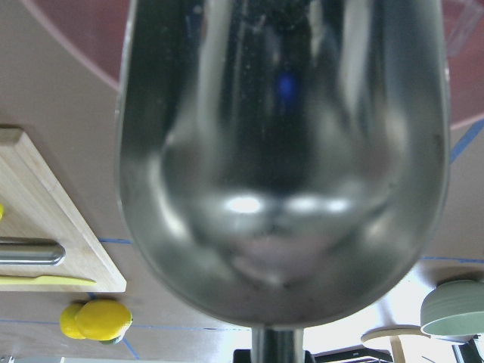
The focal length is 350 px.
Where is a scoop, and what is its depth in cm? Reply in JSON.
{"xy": [280, 151], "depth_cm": 8.2}
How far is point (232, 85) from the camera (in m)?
0.082
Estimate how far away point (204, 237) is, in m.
0.089
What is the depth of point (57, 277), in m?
0.479
